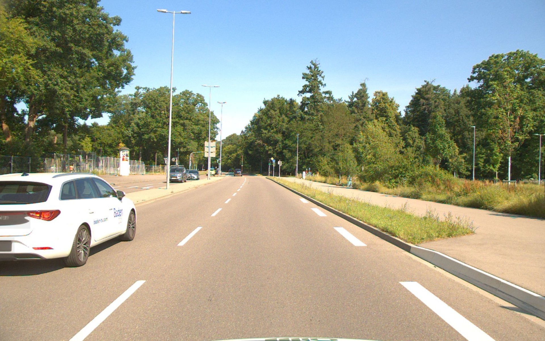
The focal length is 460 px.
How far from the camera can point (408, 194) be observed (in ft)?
91.0

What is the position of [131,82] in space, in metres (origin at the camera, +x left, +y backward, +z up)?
(18.41, -57.99, 10.30)

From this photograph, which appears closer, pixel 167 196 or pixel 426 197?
pixel 426 197

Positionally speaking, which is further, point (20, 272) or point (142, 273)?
point (142, 273)

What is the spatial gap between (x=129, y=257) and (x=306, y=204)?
12.7 m

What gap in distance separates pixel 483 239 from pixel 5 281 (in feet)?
28.3

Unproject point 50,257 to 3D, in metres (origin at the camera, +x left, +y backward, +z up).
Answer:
(3.02, -6.10, -1.14)

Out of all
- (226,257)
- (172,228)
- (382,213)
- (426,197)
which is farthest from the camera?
(426,197)

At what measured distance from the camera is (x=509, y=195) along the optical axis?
2042cm

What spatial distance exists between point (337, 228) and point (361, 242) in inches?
87.7

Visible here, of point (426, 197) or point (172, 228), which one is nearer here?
point (172, 228)

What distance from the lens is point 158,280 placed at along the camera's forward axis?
6.32 metres

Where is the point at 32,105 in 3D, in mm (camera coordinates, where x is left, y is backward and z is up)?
(25476, -47690, 6179)

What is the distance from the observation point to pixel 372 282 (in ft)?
20.9

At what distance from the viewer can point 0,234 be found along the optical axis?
18.2 feet

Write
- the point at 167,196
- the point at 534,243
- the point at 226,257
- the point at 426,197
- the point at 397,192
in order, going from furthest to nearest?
the point at 397,192 > the point at 167,196 > the point at 426,197 > the point at 534,243 > the point at 226,257

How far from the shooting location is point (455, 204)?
21330mm

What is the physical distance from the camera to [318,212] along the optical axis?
54.5 ft

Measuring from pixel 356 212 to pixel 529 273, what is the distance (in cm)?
833

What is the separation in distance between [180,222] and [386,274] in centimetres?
802

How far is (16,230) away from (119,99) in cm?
5024

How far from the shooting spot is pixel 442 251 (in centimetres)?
769

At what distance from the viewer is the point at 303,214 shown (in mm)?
15905
